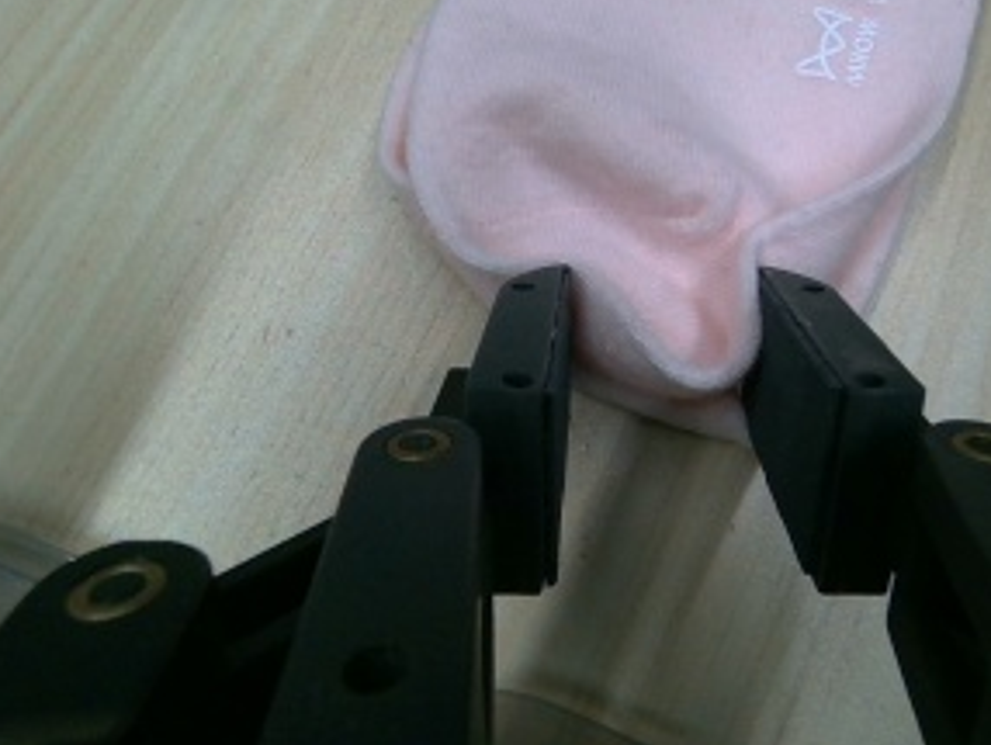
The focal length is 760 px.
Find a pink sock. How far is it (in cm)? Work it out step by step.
Pixel: (677, 81)
Opposite edges: (438, 11), (907, 202)
Apparent span = sqrt((907 - 438)**2 + (202 - 11)**2) = 506 px
Physical span ~ 7.3 cm
Distance from the camera = focal length * physical span / apparent span = 760 * 7.3 / 506 = 11.0 cm
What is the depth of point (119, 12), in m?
0.12
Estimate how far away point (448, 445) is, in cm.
7.0
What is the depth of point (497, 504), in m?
0.07
